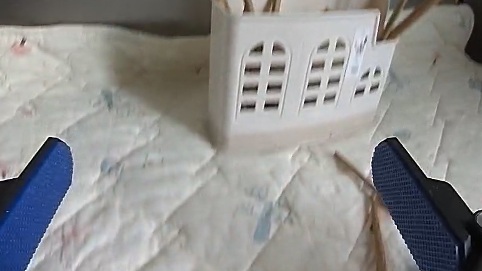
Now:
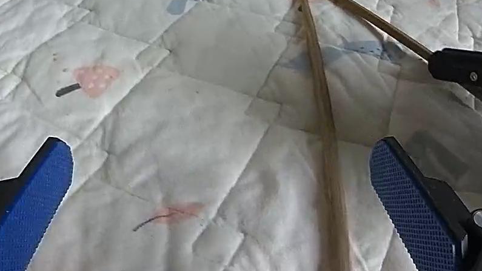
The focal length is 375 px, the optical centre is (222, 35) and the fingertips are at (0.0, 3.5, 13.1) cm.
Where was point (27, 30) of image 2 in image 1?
[120, 250]
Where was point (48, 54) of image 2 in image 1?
out of view
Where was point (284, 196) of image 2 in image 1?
out of view
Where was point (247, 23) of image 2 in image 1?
[325, 253]
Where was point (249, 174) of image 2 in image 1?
out of view
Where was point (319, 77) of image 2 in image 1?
out of view
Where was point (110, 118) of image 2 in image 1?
out of view
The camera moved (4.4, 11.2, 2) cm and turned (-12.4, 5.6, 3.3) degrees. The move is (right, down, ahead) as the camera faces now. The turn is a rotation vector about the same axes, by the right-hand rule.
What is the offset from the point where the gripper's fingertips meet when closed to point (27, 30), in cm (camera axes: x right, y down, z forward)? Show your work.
Match in image 1: (120, 250)
Lens distortion: too large to triangulate
Depth ≈ 23.5 cm
Right of the camera ≈ -13.5 cm
Down from the camera ≈ -0.4 cm
From the fingertips = (right, down, depth) − fingertips = (-13.5, -0.4, 23.5) − (0.0, 3.5, 13.1) = (-13.5, -3.9, 10.4) cm
Between the fingers? no
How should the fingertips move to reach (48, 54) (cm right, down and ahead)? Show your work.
Match in image 1: out of view, so can't triangulate
Depth ≈ 21.5 cm
Right of the camera ≈ -10.8 cm
Down from the camera ≈ 1.2 cm
From the fingertips = (right, down, depth) − fingertips = (-10.8, 1.2, 21.5) − (0.0, 3.5, 13.1) = (-10.8, -2.3, 8.4) cm
Between the fingers? no
